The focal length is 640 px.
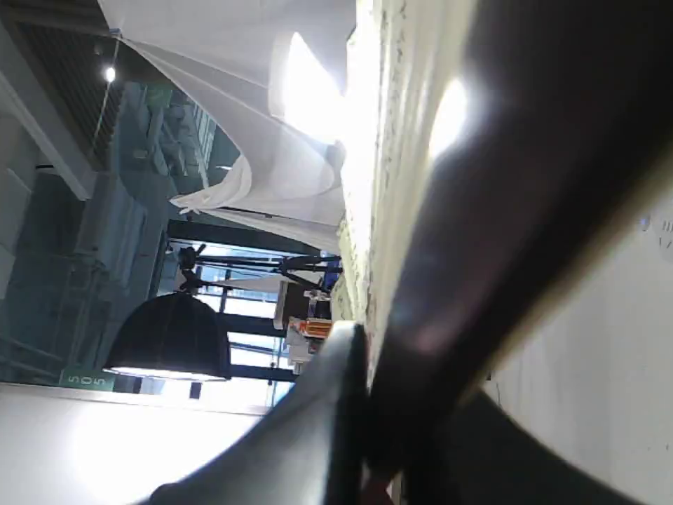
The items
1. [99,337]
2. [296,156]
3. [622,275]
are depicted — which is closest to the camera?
[622,275]

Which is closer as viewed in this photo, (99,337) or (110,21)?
(110,21)

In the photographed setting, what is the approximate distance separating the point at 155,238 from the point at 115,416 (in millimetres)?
1903

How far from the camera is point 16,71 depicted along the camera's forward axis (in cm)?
415.1

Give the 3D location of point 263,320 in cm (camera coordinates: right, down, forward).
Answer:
(-52.8, 48.9, 472.6)

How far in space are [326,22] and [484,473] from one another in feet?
6.147

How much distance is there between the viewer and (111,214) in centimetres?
581.4

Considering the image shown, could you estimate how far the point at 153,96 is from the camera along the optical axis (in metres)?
6.207

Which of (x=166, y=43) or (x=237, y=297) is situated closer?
(x=166, y=43)

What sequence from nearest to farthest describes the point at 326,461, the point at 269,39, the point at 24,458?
the point at 326,461 < the point at 269,39 < the point at 24,458

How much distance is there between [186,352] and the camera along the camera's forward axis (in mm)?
4169

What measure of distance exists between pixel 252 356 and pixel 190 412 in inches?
23.61

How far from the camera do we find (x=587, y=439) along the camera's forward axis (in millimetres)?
697

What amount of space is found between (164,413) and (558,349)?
13.373ft

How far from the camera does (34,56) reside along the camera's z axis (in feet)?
14.054

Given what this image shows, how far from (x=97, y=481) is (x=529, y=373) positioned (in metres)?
3.976

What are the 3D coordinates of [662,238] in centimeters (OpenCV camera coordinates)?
(28.3, -1.2, 53.7)

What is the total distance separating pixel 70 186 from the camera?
5422 millimetres

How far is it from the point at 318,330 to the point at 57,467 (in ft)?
6.788

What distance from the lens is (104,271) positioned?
567.3cm

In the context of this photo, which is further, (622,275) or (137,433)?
(137,433)

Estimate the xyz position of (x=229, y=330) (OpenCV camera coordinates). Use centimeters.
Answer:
(-76.4, 55.4, 470.6)

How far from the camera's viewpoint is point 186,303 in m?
4.453
